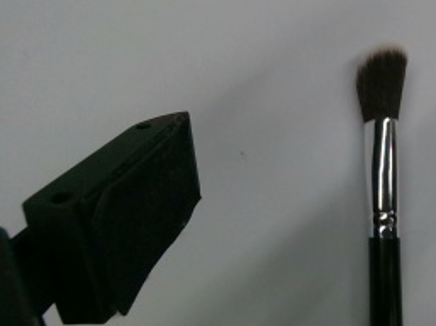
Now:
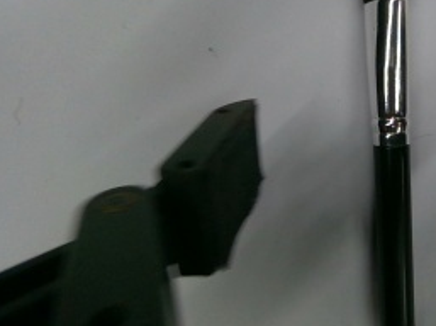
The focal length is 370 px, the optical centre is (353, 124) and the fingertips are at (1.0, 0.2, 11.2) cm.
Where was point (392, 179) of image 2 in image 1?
[383, 268]
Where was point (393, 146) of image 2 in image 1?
[386, 237]
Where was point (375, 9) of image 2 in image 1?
[373, 126]
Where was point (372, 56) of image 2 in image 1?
[369, 163]
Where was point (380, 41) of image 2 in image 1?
[376, 151]
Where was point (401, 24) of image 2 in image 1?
[392, 138]
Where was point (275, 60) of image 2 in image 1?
[290, 164]
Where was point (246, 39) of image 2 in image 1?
[270, 147]
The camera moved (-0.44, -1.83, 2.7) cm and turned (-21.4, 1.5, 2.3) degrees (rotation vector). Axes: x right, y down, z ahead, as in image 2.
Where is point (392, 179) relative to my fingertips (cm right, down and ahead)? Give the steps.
Same point in image 1: (383, 268)
Lens distortion: small
Without the rotation = (383, 268) rotated by (21.4, -1.5, -2.3) degrees = (374, 122)
Shift in y = 122 - 179 = -57 px
Pixels from centre = 122 - 124 = -2 px
Depth = (focal length * move down - pixels from centre * move ahead) / shift = (370 * (-1.83) - (-2) * 2.7) / (-57) = (-677.1 - (-5.4)) / (-57) = -671.7 / (-57) = 11.8 cm
Right of the camera = (x - centre x) * depth / focal length = (392 - 353) * 11.8 / 370 = 1.2 cm
Down from the camera = (y - centre y) * depth / focal length = (179 - 124) * 11.8 / 370 = 1.8 cm
Offset = (right, down, depth) - fingertips = (1.2, 1.8, 11.8) - (1.0, 0.2, 11.2) = (0.2, 1.6, 0.6) cm
Is that point where the fingertips would close? maybe
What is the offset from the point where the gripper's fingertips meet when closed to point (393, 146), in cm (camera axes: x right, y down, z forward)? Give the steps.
Same point in image 1: (386, 237)
Lens distortion: small
Without the rotation = (386, 237) rotated by (21.4, -1.5, -2.3) degrees = (377, 94)
Shift in y = 94 - 146 = -52 px
Pixels from centre = 94 - 124 = -30 px
Depth = (focal length * move down - pixels from centre * move ahead) / shift = (370 * (-1.83) - (-30) * 2.7) / (-52) = (-677.1 - (-81)) / (-52) = -596.1 / (-52) = 11.5 cm
Right of the camera = (x - centre x) * depth / focal length = (393 - 353) * 11.5 / 370 = 1.2 cm
Down from the camera = (y - centre y) * depth / focal length = (146 - 124) * 11.5 / 370 = 0.7 cm
Offset = (right, down, depth) - fingertips = (1.2, 0.7, 11.5) - (1.0, 0.2, 11.2) = (0.2, 0.5, 0.3) cm
Is that point where the fingertips would close? yes
